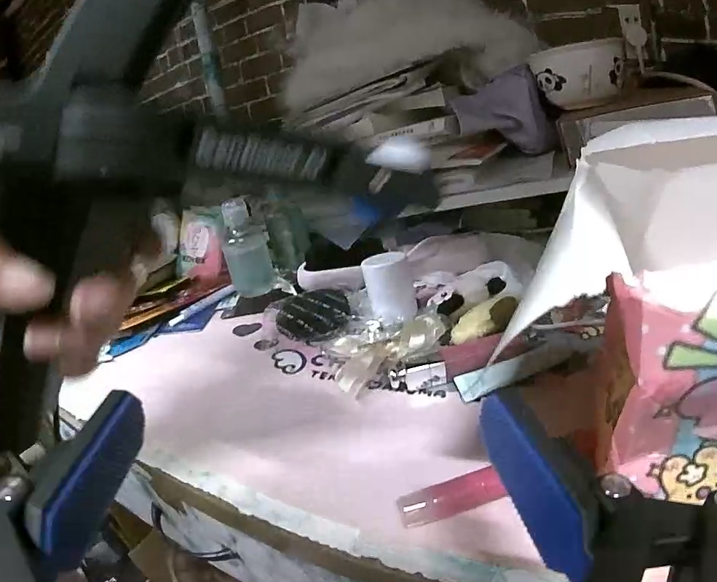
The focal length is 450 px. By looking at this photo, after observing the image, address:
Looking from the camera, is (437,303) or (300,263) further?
(300,263)

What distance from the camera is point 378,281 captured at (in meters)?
0.363

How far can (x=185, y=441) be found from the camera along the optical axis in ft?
0.918

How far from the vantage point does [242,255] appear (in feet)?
1.512

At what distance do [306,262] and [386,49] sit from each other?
31.8cm

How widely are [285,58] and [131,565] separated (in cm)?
113.4

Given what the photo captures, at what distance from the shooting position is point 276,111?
879 mm

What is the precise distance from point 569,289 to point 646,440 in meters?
0.060

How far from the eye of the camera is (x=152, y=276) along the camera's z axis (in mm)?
501

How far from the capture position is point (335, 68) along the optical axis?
0.563 m

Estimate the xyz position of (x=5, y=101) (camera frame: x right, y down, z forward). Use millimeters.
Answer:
(-87, -47, 77)

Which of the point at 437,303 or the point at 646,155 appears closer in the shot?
the point at 646,155

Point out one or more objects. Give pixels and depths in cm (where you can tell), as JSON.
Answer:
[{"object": "pink table mat", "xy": [315, 431], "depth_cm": 27.2}, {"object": "pink tube", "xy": [450, 492], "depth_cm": 19.3}, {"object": "box", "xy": [701, 205]}]

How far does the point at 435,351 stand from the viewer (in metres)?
0.301

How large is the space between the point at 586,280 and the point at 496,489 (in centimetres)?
12.4

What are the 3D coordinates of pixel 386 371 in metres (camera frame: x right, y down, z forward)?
(0.020, 0.056, 0.310)

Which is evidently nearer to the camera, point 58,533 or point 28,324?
point 58,533

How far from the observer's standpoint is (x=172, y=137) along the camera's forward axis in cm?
9.6
